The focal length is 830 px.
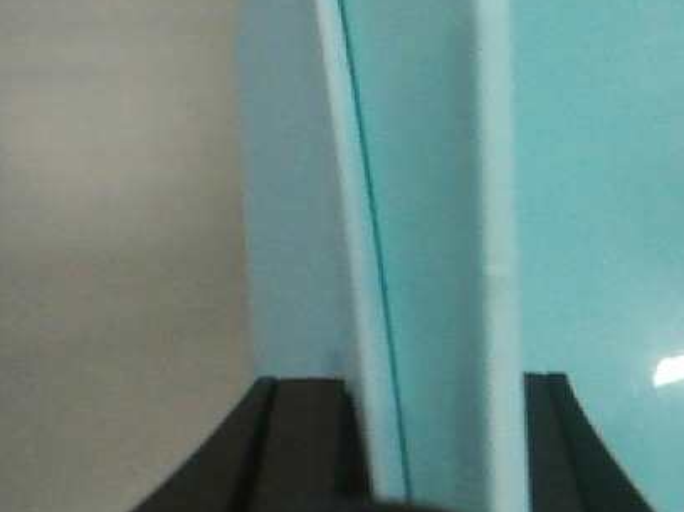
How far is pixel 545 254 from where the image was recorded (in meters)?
0.198

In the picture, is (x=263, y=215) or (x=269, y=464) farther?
(x=263, y=215)

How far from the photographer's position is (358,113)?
0.115 meters

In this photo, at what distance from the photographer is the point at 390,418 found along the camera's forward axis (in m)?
0.103

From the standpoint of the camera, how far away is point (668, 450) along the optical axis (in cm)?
20.7

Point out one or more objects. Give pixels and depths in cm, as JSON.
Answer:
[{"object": "turquoise bin wall", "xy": [415, 155], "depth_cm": 9.8}]

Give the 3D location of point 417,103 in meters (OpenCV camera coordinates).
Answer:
(0.009, -0.018, 0.096)

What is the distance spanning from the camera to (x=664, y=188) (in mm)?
210

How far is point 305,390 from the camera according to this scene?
104mm

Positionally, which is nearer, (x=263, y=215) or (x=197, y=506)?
(x=197, y=506)

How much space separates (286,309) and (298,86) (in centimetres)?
5.2

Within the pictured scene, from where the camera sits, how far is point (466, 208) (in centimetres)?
8.6

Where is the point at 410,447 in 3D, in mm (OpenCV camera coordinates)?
(8, 23, 100)

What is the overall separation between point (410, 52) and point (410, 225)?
0.021m

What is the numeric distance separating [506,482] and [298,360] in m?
0.077

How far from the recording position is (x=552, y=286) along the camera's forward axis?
7.80 inches

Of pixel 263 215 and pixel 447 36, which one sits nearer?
pixel 447 36

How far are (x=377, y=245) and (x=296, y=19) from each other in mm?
47
